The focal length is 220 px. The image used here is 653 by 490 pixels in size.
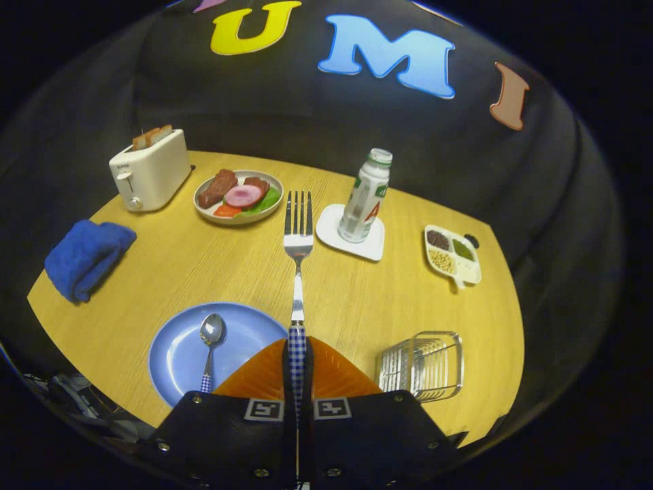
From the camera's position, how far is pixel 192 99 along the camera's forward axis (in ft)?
1.604

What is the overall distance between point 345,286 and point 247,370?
0.925ft

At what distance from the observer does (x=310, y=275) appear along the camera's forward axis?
366mm

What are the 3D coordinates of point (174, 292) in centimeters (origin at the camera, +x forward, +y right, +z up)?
(28.5, -23.8, -8.6)

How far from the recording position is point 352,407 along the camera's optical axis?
60 mm

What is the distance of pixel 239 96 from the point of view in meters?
0.488

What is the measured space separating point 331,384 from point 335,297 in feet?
0.858

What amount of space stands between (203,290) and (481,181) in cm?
76.9

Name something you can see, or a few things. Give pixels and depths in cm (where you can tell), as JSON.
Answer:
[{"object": "wire cutlery holder", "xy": [422, 363]}, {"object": "spoon", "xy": [212, 341], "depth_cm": 23.5}, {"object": "fork", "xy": [297, 273]}, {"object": "blue plate", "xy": [178, 360], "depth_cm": 20.3}, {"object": "bench", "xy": [172, 266], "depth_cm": 32.2}]

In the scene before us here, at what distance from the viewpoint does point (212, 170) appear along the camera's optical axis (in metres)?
0.586

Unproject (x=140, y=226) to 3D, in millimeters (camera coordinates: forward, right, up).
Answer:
(377, -418, 54)

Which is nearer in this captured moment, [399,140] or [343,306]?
[343,306]

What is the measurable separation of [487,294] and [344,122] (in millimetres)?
605

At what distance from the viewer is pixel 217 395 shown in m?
0.060

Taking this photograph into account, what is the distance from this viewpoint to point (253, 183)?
0.499 m

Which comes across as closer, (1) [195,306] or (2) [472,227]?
(1) [195,306]

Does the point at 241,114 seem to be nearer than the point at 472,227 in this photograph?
Yes

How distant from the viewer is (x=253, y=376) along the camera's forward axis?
8.5 cm
